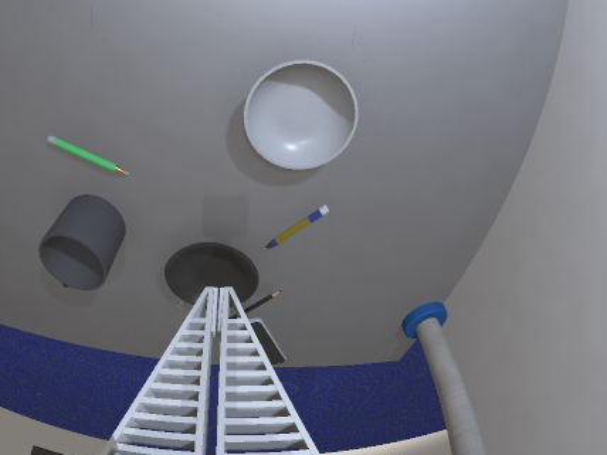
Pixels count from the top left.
Q: For the pencil at (298, 227) and the pen at (85, 155), how much farther from the camera is the first? (in centimeters) Roughly is fine. Say it as you would aloud.
A: Ten centimetres
Q: How much distance separates the camera from the mug at (91, 230)? (in centimeters) Roughly is fine. Say it as you would aloud.
A: Twenty-eight centimetres
Q: Tell me the distance from the viewpoint to pixel (382, 33). (in centimeters) Roughly is fine. Say it as you would aloud.
A: Twenty-seven centimetres
